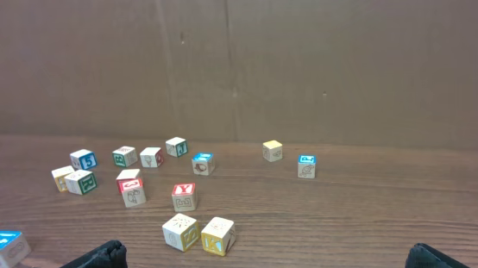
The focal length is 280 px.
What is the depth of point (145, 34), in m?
0.576
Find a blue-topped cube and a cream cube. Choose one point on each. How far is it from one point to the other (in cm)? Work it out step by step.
Blue-topped cube: at (14, 246), depth ≈ 32.6 cm
Cream cube: at (181, 227), depth ≈ 33.5 cm
Offset in the image plane ≈ 19.5 cm
Depth offset = 33.5 − 32.6 = 0.9 cm
Total distance = √(offset in the image plane² + depth offset²) = √(19.5² + 0.9²) = 19.5 cm
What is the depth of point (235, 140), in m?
0.657
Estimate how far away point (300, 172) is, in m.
0.494
